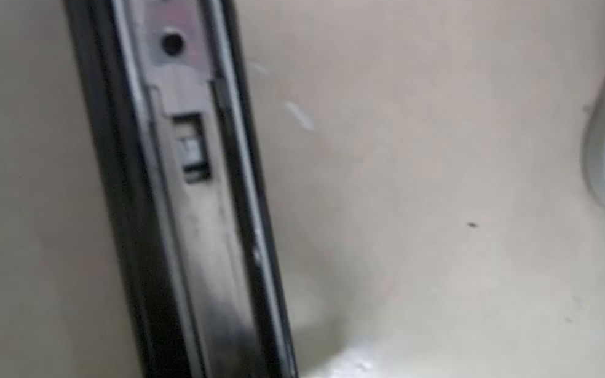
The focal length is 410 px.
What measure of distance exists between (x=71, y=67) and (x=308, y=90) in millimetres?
52

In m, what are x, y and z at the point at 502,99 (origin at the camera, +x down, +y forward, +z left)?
(-0.025, 0.125, -0.059)

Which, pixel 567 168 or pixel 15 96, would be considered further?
pixel 567 168

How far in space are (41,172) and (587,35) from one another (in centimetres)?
15.9

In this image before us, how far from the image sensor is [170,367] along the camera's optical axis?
0.079 meters

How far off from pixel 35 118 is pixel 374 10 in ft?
0.269

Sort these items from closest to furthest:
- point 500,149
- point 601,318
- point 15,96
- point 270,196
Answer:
1. point 15,96
2. point 270,196
3. point 500,149
4. point 601,318

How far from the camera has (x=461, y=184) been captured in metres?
0.123

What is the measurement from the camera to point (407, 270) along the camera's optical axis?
0.390 ft

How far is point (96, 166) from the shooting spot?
0.286 feet

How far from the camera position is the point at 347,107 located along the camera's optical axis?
10.7 centimetres

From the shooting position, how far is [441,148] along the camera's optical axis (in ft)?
0.390

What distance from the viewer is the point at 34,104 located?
8.2cm

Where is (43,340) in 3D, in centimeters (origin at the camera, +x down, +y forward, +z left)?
(3.1, 8.7, 5.6)

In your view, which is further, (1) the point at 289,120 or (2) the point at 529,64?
(2) the point at 529,64

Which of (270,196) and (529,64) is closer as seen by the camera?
(270,196)

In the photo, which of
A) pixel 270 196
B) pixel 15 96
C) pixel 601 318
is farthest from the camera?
pixel 601 318

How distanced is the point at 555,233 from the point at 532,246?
1.1cm

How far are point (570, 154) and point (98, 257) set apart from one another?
0.143 metres

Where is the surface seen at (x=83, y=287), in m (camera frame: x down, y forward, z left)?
(0.020, 0.088, 0.048)

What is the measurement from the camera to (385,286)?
0.383 feet

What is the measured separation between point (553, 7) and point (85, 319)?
0.498ft

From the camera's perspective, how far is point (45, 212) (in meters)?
0.085
